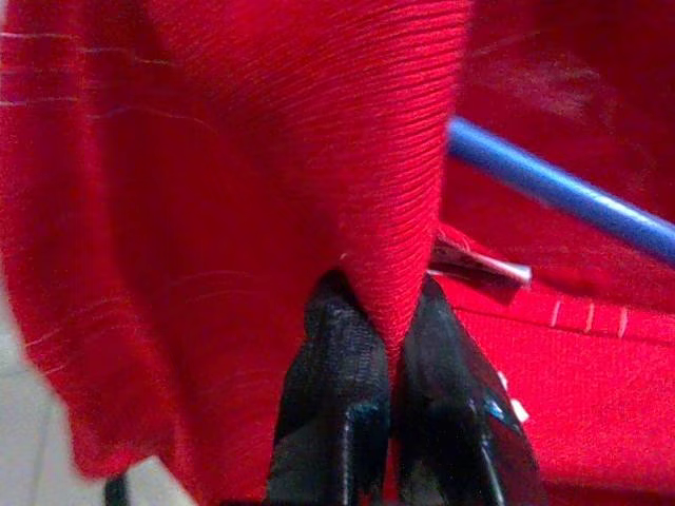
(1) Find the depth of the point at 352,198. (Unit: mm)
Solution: 60 mm
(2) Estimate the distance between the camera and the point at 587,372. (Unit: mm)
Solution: 105 mm
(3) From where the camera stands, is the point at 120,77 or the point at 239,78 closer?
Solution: the point at 239,78
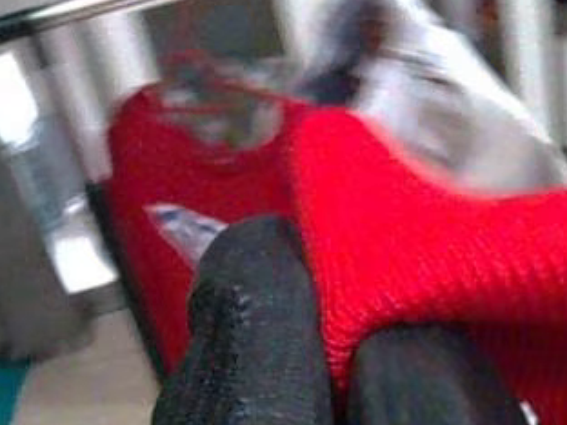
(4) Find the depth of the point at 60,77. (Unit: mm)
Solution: 659 mm
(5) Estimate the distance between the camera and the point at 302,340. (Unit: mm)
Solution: 65 mm
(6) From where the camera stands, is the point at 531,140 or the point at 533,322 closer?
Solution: the point at 533,322
